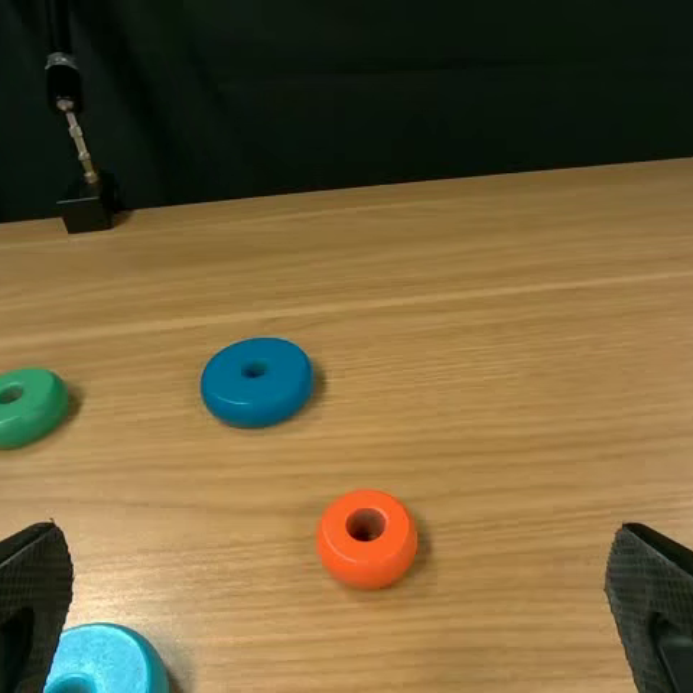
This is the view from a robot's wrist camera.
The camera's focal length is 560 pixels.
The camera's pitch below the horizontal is 37°.
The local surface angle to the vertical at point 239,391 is 85°.
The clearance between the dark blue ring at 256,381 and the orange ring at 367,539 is 7.7 cm.
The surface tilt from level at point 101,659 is 1°.
